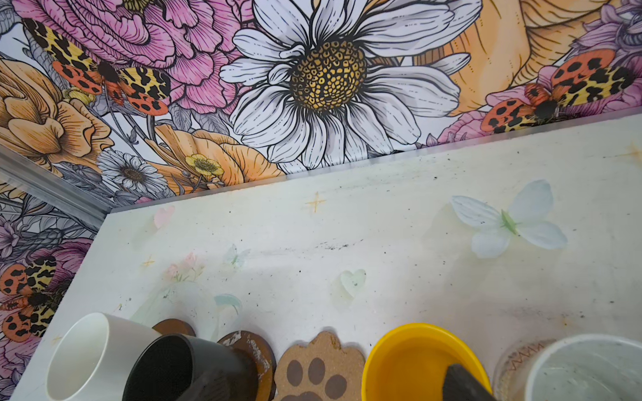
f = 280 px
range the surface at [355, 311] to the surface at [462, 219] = 16.3 cm
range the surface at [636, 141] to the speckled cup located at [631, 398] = 25.7 cm
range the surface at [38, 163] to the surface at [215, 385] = 73.5 cm
